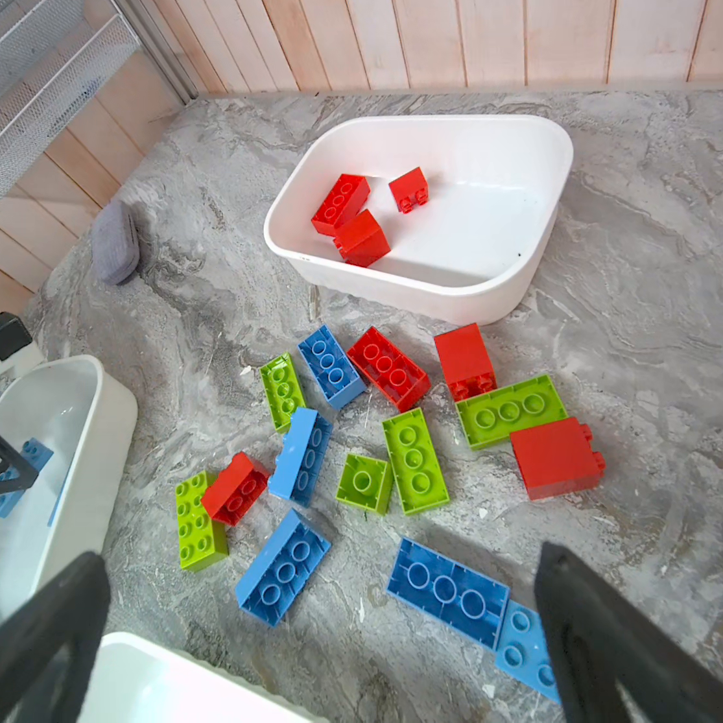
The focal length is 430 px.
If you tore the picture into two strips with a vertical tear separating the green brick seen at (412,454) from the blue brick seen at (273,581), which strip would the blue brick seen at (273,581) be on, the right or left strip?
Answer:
Left
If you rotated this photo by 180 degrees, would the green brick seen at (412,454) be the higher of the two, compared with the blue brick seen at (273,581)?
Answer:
No
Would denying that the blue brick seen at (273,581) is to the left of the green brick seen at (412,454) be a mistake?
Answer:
Yes
